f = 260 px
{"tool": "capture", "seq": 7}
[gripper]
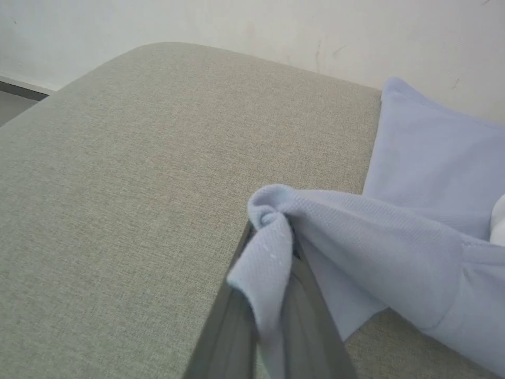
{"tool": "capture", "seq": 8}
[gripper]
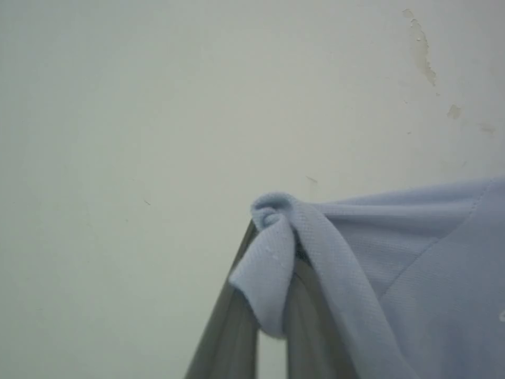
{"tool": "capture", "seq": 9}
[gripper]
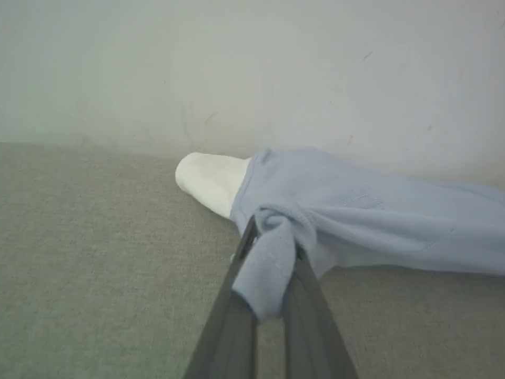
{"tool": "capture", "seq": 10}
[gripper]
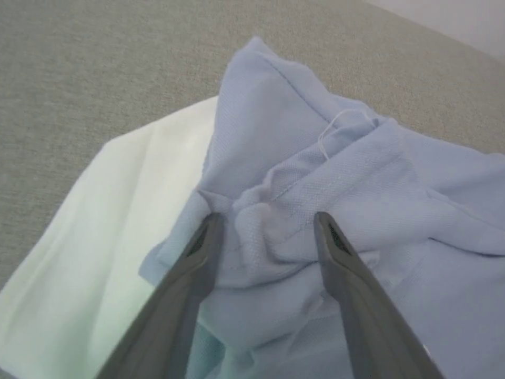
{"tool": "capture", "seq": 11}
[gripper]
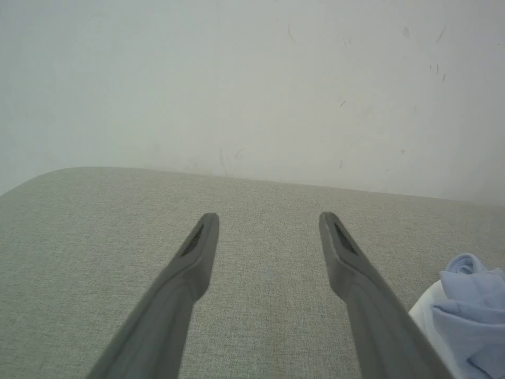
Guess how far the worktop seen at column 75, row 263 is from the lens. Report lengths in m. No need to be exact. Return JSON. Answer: {"estimate_m": 0.26}
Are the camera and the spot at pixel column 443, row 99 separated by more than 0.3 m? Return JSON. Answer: {"estimate": true}
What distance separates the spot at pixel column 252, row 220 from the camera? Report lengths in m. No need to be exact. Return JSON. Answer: {"estimate_m": 0.33}
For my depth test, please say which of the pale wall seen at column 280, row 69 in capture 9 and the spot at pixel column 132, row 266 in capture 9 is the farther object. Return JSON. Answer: {"estimate": "pale wall seen at column 280, row 69 in capture 9"}
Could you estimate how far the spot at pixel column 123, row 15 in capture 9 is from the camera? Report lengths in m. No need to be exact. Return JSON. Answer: {"estimate_m": 0.32}
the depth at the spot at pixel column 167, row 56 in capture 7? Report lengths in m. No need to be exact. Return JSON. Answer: {"estimate_m": 0.39}
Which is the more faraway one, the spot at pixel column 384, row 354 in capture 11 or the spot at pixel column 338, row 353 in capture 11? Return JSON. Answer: {"estimate": "spot at pixel column 338, row 353 in capture 11"}
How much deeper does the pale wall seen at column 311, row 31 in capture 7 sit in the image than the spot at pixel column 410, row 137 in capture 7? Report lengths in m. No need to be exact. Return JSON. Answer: {"estimate_m": 0.23}
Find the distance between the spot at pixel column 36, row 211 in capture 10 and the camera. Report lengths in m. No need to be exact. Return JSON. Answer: {"estimate_m": 0.13}
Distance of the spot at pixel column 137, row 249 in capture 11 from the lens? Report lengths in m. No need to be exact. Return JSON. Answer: {"estimate_m": 0.27}
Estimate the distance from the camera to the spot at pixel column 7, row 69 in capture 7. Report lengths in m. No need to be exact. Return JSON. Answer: {"estimate_m": 0.98}
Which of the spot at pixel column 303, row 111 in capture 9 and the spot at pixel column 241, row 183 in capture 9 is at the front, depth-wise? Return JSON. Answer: {"estimate": "spot at pixel column 241, row 183 in capture 9"}
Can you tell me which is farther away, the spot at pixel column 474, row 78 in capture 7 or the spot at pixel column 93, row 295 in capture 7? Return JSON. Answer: {"estimate": "spot at pixel column 474, row 78 in capture 7"}
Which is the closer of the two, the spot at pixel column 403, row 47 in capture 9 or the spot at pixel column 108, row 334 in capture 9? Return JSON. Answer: {"estimate": "spot at pixel column 108, row 334 in capture 9"}
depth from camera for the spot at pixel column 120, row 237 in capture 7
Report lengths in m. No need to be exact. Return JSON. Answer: {"estimate_m": 0.19}
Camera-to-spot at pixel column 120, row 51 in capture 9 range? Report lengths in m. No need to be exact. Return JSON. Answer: {"estimate_m": 0.35}
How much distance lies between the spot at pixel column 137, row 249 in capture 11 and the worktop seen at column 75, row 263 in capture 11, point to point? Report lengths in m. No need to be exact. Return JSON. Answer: {"estimate_m": 0.05}
